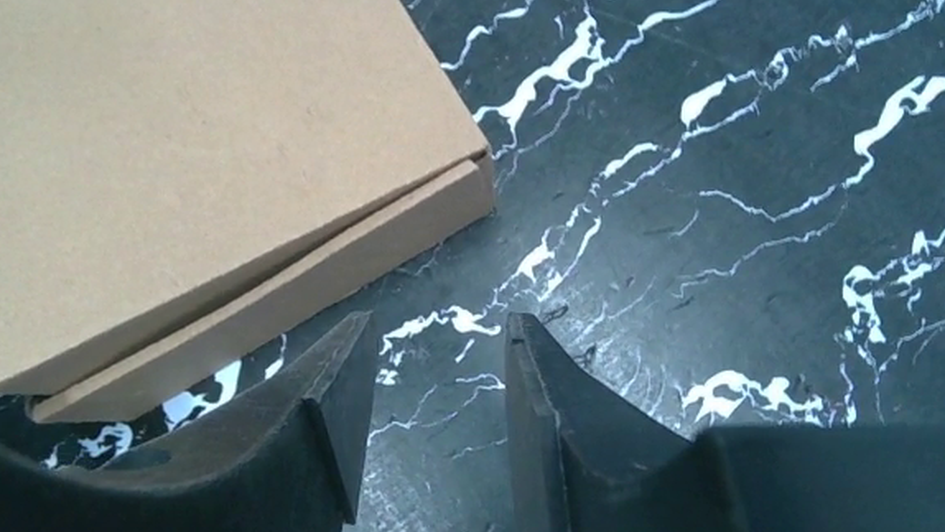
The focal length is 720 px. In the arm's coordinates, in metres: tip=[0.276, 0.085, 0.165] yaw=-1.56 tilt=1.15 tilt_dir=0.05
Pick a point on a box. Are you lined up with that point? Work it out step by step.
Box: pixel (130, 137)
Spot straight below the gripper: (487, 387)
Offset right in the picture ~ -0.116 m
Offset up in the picture ~ 0.081 m
Picture right, in the arm's axes = (cos(yaw), sin(yaw)) = (cos(-1.56), sin(-1.56)) = (0.011, -1.000)
Picture up, in the arm's axes = (-sin(yaw), cos(yaw)) = (1.000, 0.011)
Move = offset right * picture right + offset up * picture up = -0.116 * (0.011, -1.000) + 0.081 * (1.000, 0.011) = (0.080, 0.117) m
Target = tip + move = (0.276, 0.085) + (0.080, 0.117) = (0.356, 0.202) m
Length of the move = sqrt(0.080**2 + 0.117**2) = 0.142 m
Lined up (within 0.02 m)? 0.142 >= 0.02, so no
